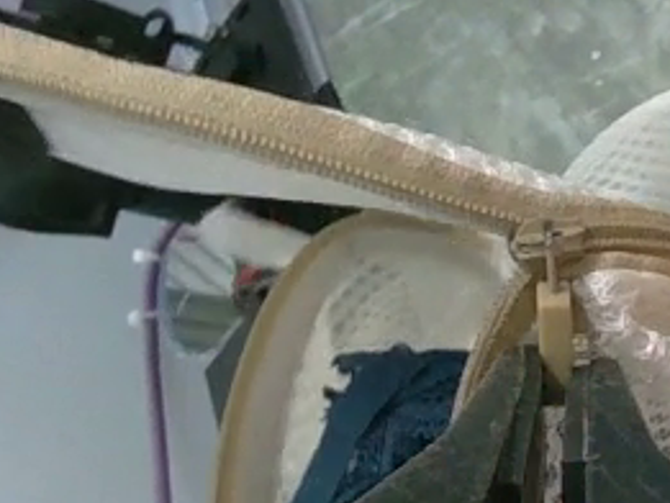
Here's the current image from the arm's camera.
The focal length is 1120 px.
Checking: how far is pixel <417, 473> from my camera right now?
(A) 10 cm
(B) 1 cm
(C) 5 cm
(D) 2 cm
A

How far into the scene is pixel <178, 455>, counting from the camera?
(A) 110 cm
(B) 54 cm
B

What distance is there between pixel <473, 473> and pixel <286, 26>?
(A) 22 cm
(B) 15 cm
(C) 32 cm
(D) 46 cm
D

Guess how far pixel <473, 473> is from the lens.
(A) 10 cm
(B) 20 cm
A

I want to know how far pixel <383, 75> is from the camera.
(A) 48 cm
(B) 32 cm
A

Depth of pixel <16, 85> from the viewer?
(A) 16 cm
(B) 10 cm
A

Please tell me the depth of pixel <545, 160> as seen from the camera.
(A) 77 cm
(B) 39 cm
B

